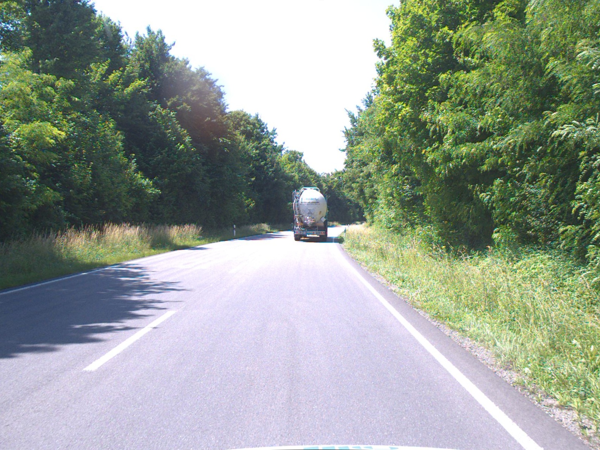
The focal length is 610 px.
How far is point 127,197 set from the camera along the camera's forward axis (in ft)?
112

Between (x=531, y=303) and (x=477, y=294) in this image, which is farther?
(x=477, y=294)

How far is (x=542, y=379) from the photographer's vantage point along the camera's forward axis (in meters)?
6.09

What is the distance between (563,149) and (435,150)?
8042 mm

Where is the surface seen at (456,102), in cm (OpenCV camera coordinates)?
(464, -347, 1783)

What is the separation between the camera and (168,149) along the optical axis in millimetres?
43909

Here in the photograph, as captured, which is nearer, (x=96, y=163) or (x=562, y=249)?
(x=562, y=249)

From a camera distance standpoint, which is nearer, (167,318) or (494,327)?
(494,327)

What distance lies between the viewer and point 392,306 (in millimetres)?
11111

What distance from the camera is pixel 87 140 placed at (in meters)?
34.7

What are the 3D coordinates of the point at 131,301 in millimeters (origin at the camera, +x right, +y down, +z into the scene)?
(-3162, 1378, 11515)

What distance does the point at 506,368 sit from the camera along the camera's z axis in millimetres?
6814

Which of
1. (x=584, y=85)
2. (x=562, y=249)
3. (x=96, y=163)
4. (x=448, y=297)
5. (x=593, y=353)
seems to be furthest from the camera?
(x=96, y=163)

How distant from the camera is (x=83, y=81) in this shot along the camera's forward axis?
32768mm

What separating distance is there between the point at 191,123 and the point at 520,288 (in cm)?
4189

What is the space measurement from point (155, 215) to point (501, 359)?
36145mm

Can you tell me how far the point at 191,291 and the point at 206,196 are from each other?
37.3 metres

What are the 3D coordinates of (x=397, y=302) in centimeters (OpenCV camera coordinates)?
(189, 142, 1169)

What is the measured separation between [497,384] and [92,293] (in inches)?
369

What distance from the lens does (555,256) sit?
13858 mm

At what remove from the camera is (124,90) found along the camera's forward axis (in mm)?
41799

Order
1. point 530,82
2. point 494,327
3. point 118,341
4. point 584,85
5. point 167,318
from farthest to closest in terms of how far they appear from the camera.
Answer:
point 530,82 > point 584,85 > point 167,318 > point 494,327 > point 118,341

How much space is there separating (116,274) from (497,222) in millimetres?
11753
